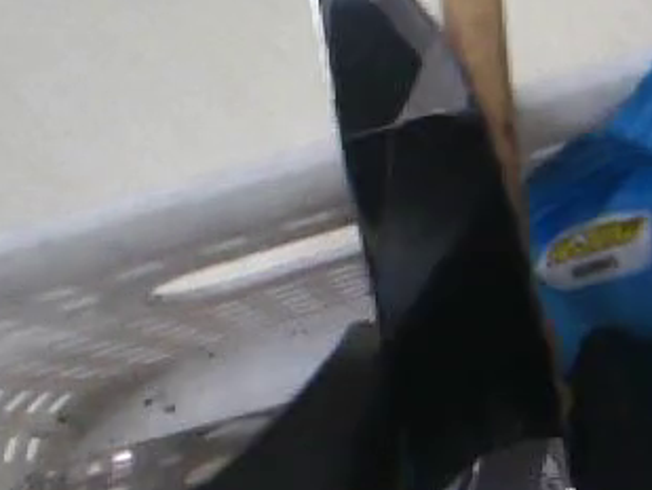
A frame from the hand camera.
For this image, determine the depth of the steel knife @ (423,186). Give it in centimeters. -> Approximately 10.5 centimeters.
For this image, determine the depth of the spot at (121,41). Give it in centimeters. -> Approximately 20.8 centimeters.
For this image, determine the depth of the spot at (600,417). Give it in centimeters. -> Approximately 9.9 centimeters.
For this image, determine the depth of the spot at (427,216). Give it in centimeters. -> Approximately 10.5 centimeters.
